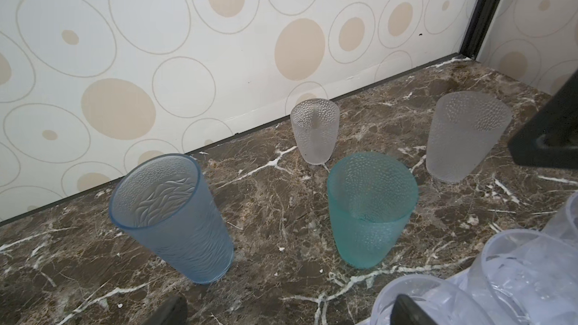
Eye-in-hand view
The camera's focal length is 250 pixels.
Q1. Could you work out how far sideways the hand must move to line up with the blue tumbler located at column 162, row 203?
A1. left 134 mm

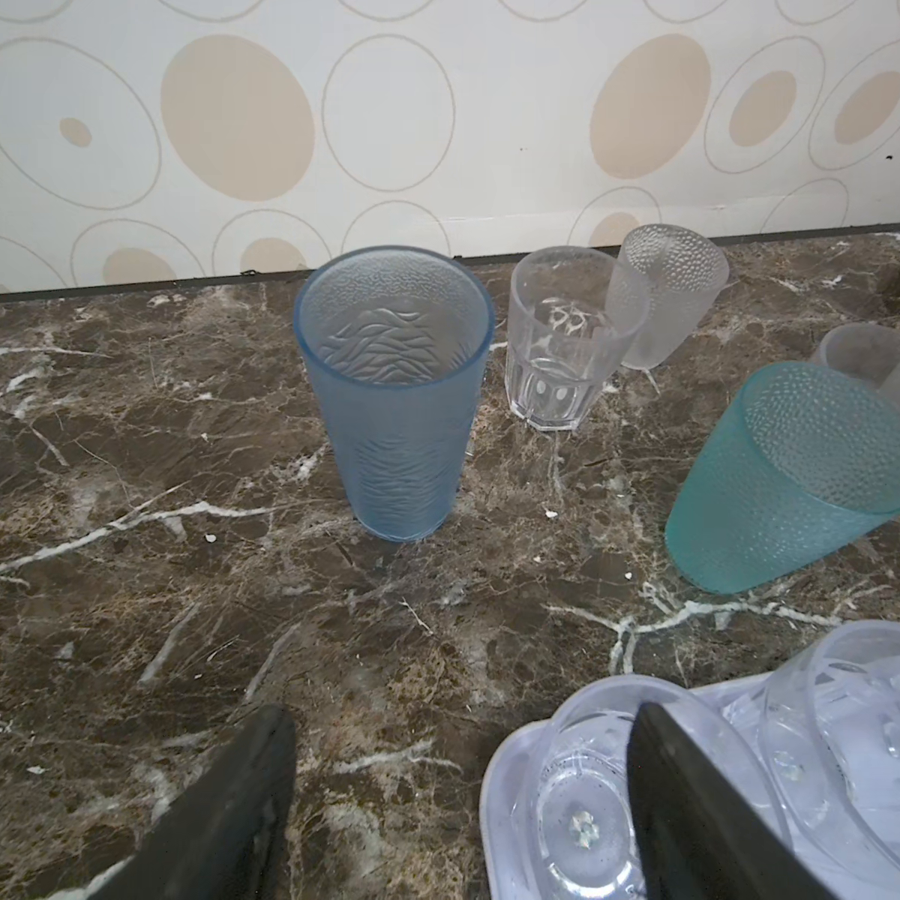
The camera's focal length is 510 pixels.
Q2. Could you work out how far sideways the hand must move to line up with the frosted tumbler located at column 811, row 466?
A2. right 151 mm

